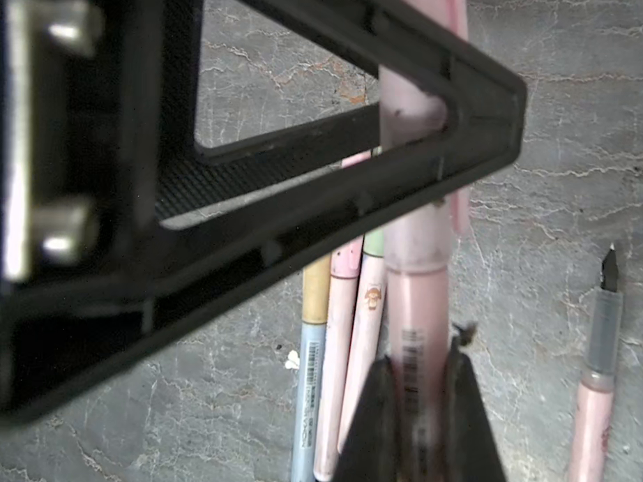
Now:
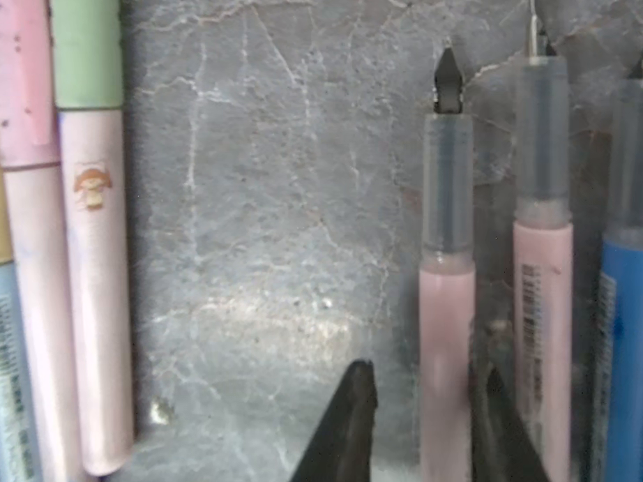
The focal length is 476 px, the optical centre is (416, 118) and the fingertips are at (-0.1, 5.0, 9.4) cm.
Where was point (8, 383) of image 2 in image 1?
[310, 390]
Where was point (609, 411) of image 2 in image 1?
out of view
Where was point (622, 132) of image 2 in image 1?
out of view
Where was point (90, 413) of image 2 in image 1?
[346, 420]
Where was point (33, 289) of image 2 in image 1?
[332, 343]
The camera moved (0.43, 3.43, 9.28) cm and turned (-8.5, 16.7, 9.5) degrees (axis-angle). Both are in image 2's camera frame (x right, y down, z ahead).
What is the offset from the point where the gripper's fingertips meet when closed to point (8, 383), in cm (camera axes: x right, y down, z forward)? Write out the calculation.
In image 1: (310, 390)
Lens distortion: small
Without the rotation = (310, 390) rotated by (8.5, -16.7, -9.5) degrees = (209, 349)
Shift in x = 209 - 8 = 201 px
Pixels from centre = 209 - 416 = -207 px
Depth = (focal length * move right - pixels from centre * move ahead) / shift = (476 * 0.43 - (-207) * 9.28) / 201 = (204.68 - (-1920.96)) / 201 = 2125.64 / 201 = 10.6 cm
Right of the camera: about -9.2 cm
Down from the camera: about 5.6 cm
Offset = (right, down, depth) - fingertips = (-9.2, 5.6, 10.6) - (-0.1, 5.0, 9.4) = (-9.1, 0.6, 1.2) cm
Would closing now pinch that exact spot? no
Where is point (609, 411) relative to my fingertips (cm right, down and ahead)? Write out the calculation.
In image 1: out of view, so can't triangulate
Depth: about 9.4 cm
Right of the camera: about 3.8 cm
Down from the camera: about 5.5 cm
Offset = (right, down, depth) - fingertips = (3.8, 5.5, 9.4) - (-0.1, 5.0, 9.4) = (3.9, 0.5, 0.0) cm
Would closing now pinch that exact spot? maybe
